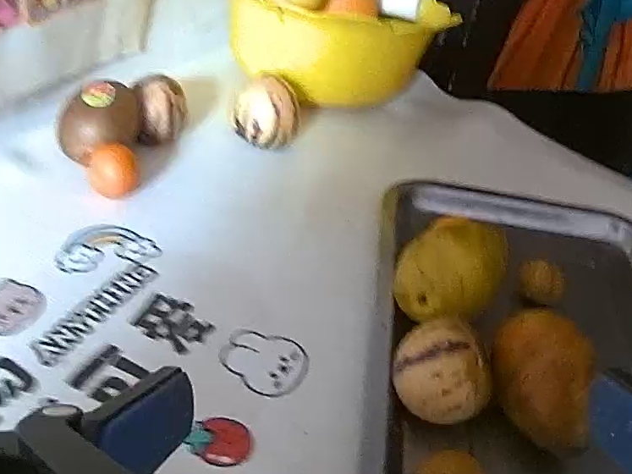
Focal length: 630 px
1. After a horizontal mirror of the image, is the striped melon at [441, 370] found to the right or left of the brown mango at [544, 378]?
Right
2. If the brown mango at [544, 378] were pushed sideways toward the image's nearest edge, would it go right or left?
Right
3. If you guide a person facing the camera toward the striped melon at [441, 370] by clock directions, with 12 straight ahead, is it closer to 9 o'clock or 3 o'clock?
9 o'clock
